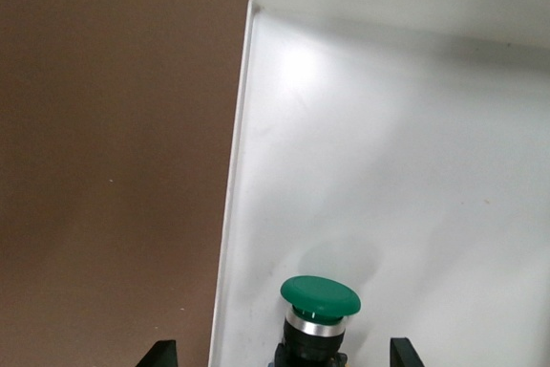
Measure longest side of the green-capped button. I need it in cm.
About 3.7cm, I think.

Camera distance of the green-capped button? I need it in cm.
Around 16.5cm.

